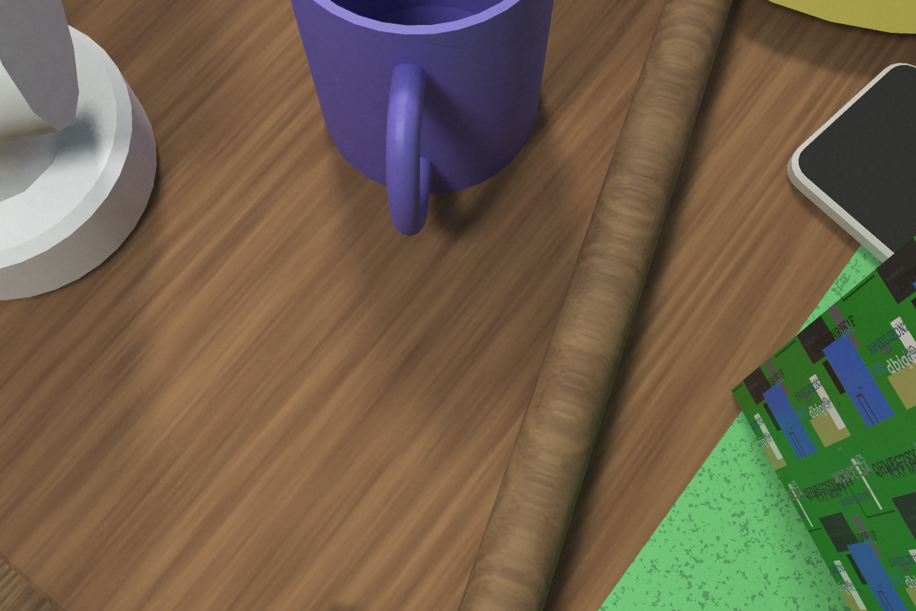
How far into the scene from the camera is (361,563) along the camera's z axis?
0.302 metres

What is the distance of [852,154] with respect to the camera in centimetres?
34.0

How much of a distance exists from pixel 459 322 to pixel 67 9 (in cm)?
21.1

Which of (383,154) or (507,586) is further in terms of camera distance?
(383,154)

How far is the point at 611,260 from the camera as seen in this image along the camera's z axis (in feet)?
1.011

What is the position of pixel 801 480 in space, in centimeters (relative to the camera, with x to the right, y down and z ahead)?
(11.1, 5.6, 29.1)

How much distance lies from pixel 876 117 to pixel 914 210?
0.040 meters

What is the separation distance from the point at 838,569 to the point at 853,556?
1.7 centimetres

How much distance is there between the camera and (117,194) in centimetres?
31.7

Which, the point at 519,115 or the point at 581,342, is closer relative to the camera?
the point at 581,342

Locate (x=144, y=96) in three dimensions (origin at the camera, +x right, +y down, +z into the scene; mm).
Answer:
(-125, -83, 360)

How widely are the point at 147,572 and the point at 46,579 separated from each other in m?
0.034

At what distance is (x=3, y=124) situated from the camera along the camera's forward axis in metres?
0.253

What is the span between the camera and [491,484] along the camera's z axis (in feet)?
1.017

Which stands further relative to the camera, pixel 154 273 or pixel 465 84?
pixel 154 273

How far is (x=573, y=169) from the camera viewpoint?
0.349m

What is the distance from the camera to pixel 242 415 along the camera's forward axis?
318mm
